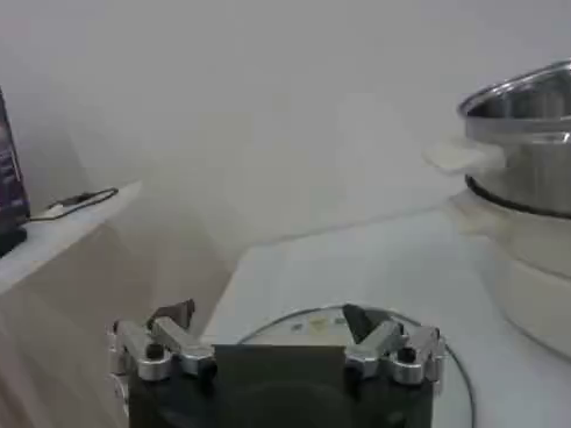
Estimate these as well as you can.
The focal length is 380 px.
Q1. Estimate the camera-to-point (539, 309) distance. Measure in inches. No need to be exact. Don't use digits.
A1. fourteen inches

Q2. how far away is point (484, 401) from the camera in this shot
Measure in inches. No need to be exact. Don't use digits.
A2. fourteen inches

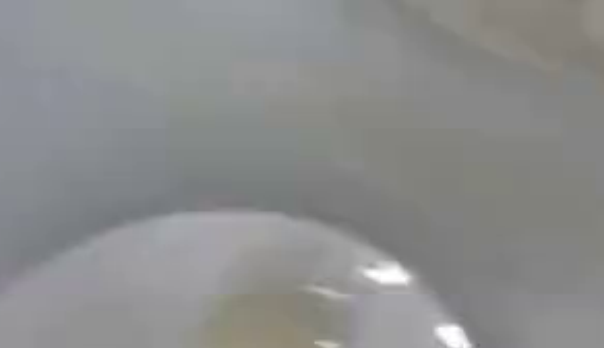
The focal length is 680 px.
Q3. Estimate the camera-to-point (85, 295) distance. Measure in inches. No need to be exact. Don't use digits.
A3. fourteen inches

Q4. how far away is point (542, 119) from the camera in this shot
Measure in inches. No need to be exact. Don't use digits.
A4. sixteen inches

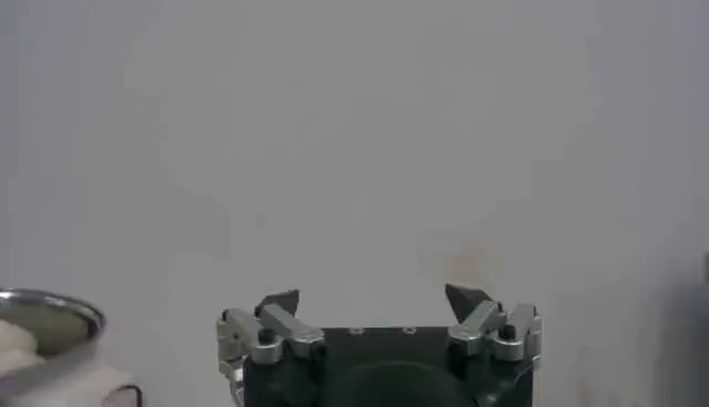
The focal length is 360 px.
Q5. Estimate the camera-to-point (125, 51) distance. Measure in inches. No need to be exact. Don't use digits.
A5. twenty-four inches

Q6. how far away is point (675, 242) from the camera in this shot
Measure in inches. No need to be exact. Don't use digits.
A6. twenty-two inches

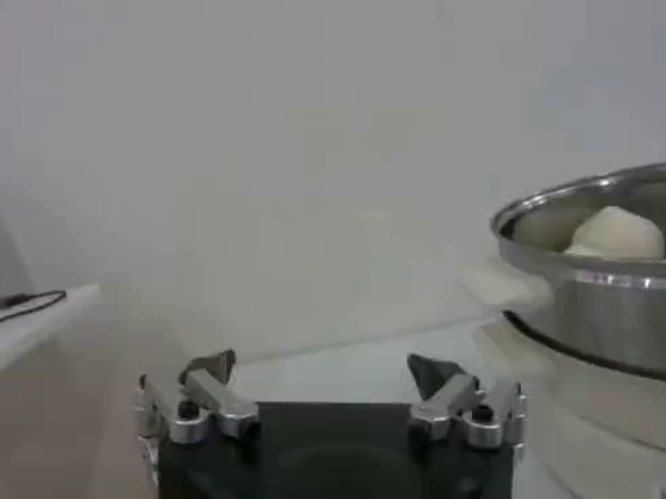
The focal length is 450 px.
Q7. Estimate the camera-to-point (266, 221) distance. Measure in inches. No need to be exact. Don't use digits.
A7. twenty-seven inches

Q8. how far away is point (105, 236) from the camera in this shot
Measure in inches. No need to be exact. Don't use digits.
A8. twenty-eight inches

